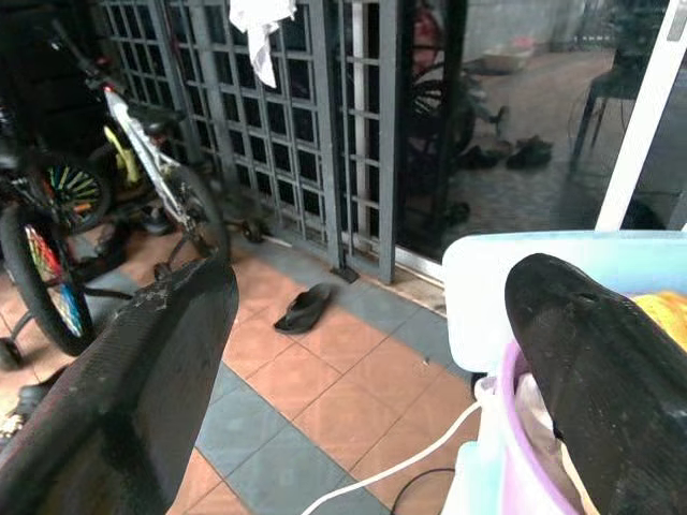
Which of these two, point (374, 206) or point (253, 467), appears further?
point (374, 206)

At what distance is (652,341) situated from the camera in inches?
2.54

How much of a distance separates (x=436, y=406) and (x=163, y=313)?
3.460 feet

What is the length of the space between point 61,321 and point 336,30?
1.000 metres

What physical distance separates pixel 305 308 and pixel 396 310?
0.270 m

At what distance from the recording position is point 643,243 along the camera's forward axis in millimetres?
479

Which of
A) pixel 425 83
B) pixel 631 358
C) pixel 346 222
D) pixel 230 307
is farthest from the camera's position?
pixel 346 222

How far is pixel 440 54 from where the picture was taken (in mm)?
1075

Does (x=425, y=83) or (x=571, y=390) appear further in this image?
(x=425, y=83)

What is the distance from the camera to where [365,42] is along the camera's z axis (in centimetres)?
109.9

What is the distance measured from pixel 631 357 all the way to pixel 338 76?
1225mm

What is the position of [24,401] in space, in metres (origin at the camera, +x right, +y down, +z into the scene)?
(-0.770, 0.344, 1.022)

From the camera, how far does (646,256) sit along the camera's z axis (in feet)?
1.583

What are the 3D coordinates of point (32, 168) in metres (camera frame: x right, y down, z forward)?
(-0.889, -0.250, 1.212)

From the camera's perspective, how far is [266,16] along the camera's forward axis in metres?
1.178

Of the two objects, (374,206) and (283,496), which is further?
(374,206)

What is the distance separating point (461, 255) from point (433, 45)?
783mm

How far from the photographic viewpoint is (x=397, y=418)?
3.323 ft

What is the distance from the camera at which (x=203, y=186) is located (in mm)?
1332

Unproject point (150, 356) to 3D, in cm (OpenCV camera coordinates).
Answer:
(-2.8, 1.4, 6.2)

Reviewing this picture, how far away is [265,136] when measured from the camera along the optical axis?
4.732ft

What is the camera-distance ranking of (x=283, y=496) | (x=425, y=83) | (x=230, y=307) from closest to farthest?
(x=230, y=307)
(x=283, y=496)
(x=425, y=83)

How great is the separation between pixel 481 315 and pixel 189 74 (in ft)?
4.982
